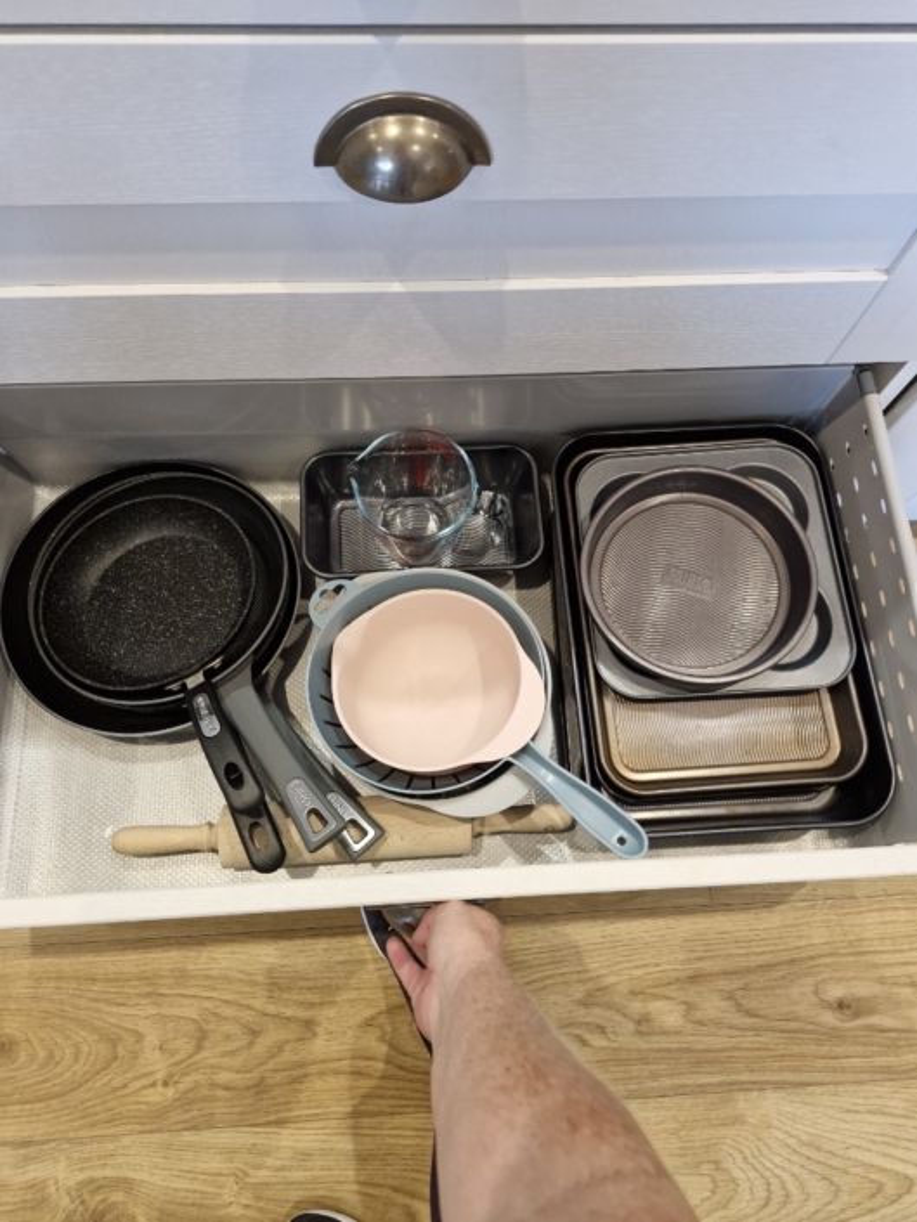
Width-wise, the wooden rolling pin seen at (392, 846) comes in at 2.3 inches.
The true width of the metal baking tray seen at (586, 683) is 11.6 inches.
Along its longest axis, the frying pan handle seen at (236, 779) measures 7.1 inches.
